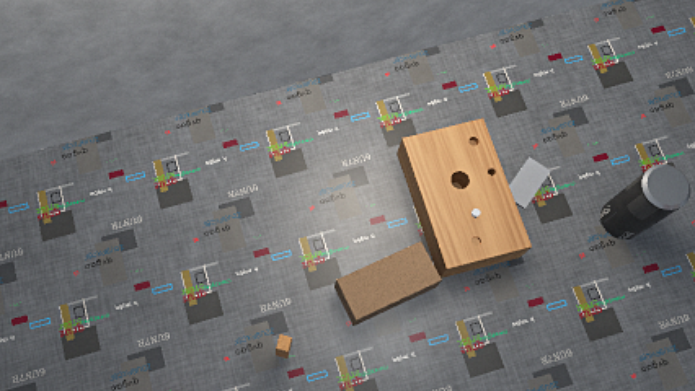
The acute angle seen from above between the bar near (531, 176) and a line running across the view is 55°.
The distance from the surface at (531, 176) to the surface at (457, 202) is 12.7cm.
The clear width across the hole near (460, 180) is 2.3cm.
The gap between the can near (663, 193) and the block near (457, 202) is 11.1cm.
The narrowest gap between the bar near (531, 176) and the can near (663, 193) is 7.6cm.
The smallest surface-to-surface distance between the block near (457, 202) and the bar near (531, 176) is 0.7cm.
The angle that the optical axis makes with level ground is 71°.
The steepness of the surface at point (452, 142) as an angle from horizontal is 0°.
